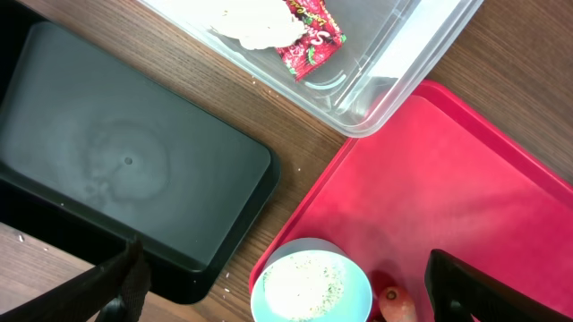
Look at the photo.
Right now, the red wrapper is 20.6 centimetres from the gripper tips.
To grasp the bowl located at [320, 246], the jaws have to slide right.
The arm's lateral step to align the jaws with the black tray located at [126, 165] is 16.2 centimetres to the left.
